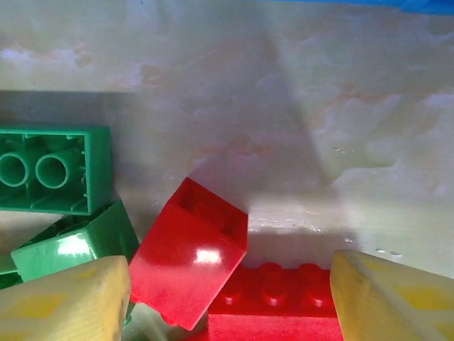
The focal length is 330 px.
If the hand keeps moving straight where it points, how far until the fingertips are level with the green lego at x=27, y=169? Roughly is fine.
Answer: About 4 centimeters.
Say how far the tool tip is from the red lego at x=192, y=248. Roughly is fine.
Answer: Approximately 2 centimeters.
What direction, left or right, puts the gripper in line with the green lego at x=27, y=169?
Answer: I'm going with left.
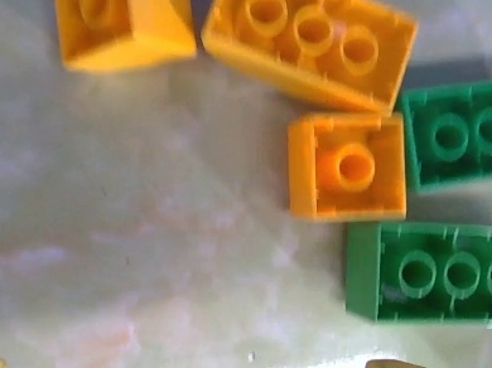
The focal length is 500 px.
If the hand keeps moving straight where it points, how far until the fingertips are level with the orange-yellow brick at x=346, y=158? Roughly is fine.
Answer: About 8 centimeters.
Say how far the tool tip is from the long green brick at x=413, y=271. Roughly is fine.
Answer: Approximately 10 centimeters.
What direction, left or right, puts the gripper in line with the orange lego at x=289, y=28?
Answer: I'm going with right.
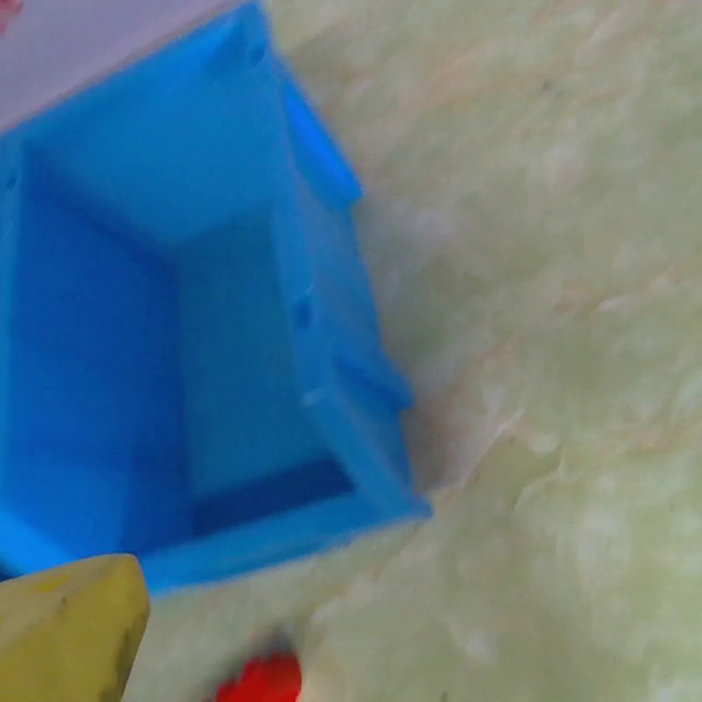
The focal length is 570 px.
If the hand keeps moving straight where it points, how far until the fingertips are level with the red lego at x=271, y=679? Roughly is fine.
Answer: About 9 centimeters.
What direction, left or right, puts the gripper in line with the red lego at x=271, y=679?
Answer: I'm going with left.
